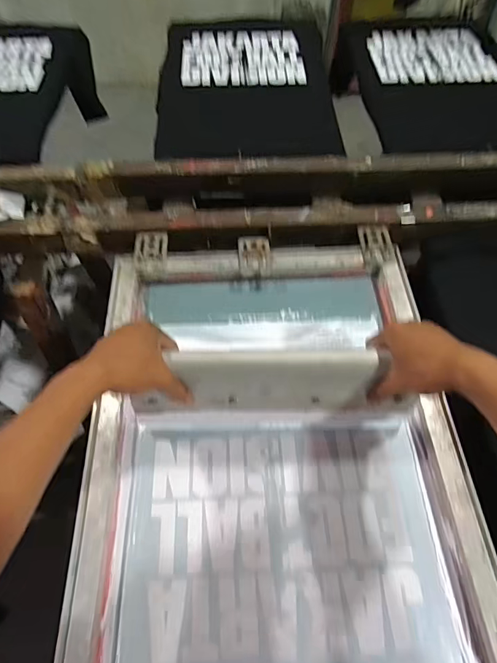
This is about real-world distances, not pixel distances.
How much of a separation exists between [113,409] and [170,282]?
224 millimetres

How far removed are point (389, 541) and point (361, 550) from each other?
1.39 inches

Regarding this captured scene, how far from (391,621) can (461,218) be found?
611 mm

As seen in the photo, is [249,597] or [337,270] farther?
[337,270]

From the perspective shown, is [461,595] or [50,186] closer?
[461,595]

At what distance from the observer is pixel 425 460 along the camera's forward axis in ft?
1.779

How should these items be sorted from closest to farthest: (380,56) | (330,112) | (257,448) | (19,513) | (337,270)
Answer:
(19,513) → (257,448) → (337,270) → (330,112) → (380,56)

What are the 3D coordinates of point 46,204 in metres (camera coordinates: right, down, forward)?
(-0.368, -0.233, 0.773)

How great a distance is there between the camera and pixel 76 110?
1190mm

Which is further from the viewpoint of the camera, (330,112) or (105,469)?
(330,112)

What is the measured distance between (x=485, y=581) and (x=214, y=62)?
1175 mm

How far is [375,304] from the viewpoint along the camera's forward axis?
2.201 feet

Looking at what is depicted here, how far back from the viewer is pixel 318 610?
459mm

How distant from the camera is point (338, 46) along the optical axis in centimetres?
121.4

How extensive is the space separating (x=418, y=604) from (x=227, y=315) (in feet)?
1.441

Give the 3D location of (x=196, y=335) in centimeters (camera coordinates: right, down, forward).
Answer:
(-8.0, 0.6, 64.3)

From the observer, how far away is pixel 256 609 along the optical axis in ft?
1.512

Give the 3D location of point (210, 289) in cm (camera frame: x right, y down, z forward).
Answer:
(-6.1, -6.7, 67.5)

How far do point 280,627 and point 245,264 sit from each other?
48.7cm

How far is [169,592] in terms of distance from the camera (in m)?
0.467

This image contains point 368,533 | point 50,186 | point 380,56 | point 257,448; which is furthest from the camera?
point 380,56

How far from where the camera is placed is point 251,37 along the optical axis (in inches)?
44.78

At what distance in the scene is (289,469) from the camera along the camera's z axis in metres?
0.540
